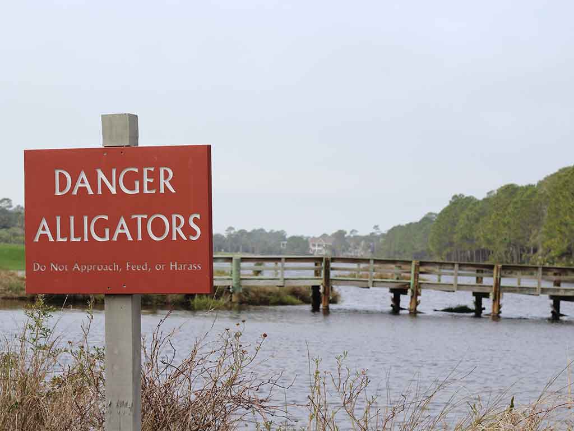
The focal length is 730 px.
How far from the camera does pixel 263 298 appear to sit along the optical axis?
26.6m

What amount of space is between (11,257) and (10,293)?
2054 centimetres

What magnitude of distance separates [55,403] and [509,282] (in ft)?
193

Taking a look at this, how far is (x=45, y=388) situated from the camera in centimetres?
566

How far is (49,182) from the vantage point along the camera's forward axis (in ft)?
13.5

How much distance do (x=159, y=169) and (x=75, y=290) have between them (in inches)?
32.5

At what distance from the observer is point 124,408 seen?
4.02 m

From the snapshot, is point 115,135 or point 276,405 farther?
point 276,405

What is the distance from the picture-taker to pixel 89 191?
13.4 feet

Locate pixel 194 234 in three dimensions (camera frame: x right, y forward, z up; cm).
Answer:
(-51, 399, -10)

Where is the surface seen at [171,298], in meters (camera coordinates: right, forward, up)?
(-3.76, 23.75, -2.70)

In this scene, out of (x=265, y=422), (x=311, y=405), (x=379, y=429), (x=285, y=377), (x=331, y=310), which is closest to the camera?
(x=265, y=422)

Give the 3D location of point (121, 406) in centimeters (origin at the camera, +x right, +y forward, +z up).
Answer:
(-92, 402, -106)

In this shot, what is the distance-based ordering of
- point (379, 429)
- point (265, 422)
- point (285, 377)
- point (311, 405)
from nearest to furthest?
point (265, 422), point (379, 429), point (311, 405), point (285, 377)

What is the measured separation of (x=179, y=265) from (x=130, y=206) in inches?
16.7

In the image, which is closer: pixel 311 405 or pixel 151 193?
pixel 151 193

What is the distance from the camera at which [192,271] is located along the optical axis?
3.98 m

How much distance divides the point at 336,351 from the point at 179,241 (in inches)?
514

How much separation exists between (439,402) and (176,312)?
13.0m

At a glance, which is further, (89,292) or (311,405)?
(311,405)

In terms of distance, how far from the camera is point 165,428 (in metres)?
5.08

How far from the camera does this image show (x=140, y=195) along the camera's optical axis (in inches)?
158

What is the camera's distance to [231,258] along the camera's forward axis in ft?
80.8
